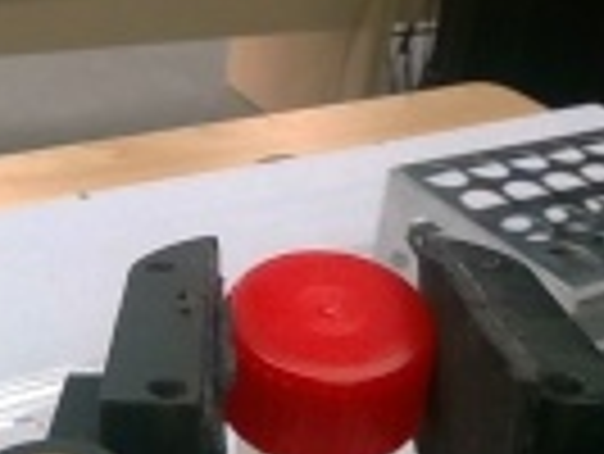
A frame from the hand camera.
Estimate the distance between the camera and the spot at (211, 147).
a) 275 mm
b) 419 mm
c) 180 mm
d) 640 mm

d

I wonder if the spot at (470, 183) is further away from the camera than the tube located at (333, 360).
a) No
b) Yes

b

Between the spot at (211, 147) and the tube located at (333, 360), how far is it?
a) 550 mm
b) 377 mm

a

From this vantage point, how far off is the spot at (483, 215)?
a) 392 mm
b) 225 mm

a

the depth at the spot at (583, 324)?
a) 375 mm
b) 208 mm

a

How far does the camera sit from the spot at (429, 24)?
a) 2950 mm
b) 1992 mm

b

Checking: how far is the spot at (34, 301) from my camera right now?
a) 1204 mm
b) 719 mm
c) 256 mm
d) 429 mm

d

